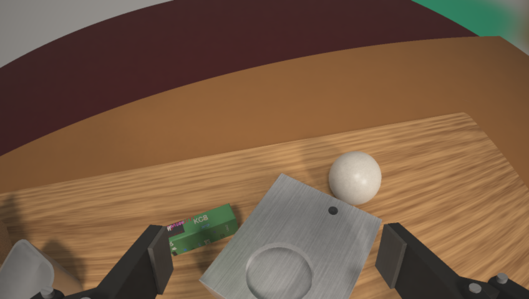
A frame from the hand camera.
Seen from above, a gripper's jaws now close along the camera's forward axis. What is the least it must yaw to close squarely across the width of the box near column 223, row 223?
25°.

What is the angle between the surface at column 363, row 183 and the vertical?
41°.

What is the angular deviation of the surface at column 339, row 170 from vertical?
39°.

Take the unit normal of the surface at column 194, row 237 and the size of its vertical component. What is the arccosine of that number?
90°.

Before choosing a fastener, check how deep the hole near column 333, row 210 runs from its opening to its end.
0.6 centimeters.

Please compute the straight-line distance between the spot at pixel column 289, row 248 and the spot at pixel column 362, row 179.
7.5 centimeters.

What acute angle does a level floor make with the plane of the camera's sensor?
43°.

